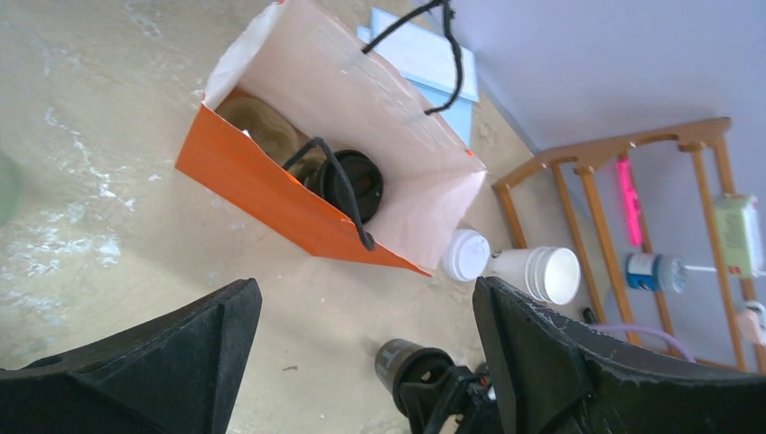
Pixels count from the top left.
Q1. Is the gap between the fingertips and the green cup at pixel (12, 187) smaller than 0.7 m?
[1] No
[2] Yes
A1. 2

